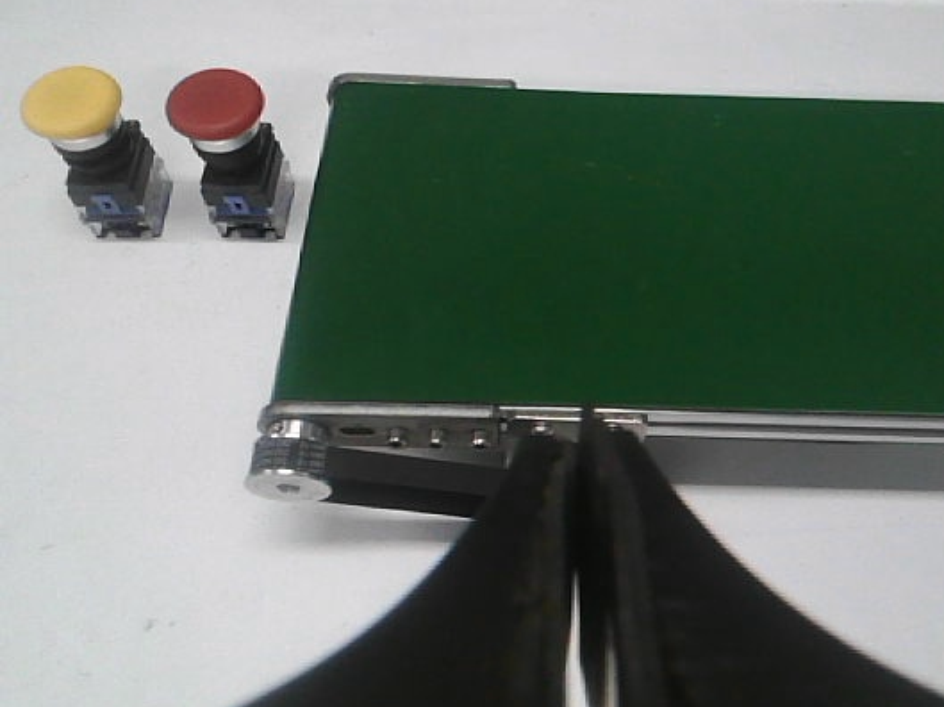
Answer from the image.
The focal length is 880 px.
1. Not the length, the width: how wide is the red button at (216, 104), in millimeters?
38 mm
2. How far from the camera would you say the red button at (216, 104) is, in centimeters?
36.1 cm
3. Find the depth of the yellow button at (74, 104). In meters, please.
0.358 m
